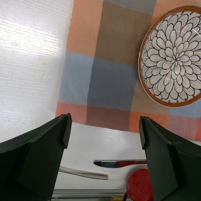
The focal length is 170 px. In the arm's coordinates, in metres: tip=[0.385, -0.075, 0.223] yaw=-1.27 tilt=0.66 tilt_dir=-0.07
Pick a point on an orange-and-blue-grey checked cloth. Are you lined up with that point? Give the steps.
Orange-and-blue-grey checked cloth: pixel (111, 78)
Going straight down, the gripper lands at: (81, 82)
Offset right in the picture ≈ 0.061 m
Offset up in the picture ≈ 0.006 m
Picture right, in the arm's axes = (cos(yaw), sin(yaw)) = (cos(-1.27), sin(-1.27)) = (0.296, -0.955)
Picture up, in the arm's axes = (-sin(yaw), cos(yaw)) = (0.955, 0.296)
Move = offset right × picture right + offset up × picture up = 0.061 × (0.296, -0.955) + 0.006 × (0.955, 0.296) = (0.024, -0.056) m
New position = tip + move = (0.385, -0.075) + (0.024, -0.056) = (0.409, -0.131) m
Length of the move = √(0.024² + (-0.056)²) = 0.061 m
Lined up (within 0.02 m)? 0.061 ≥ 0.02, so no
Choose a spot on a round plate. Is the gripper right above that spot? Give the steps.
Round plate: pixel (182, 54)
Going straight down, the gripper lands at: (81, 82)
Offset right in the picture ≈ 0.222 m
Offset up in the picture ≈ 0.055 m
Picture right, in the arm's axes = (cos(yaw), sin(yaw)) = (cos(-1.27), sin(-1.27)) = (0.296, -0.955)
Picture up, in the arm's axes = (-sin(yaw), cos(yaw)) = (0.955, 0.296)
Move = offset right × picture right + offset up × picture up = 0.222 × (0.296, -0.955) + 0.055 × (0.955, 0.296) = (0.118, -0.196) m
New position = tip + move = (0.385, -0.075) + (0.118, -0.196) = (0.503, -0.271) m
Length of the move = √(0.118² + (-0.196)²) = 0.229 m
Lined up (within 0.02 m)? 0.229 ≥ 0.02, so no
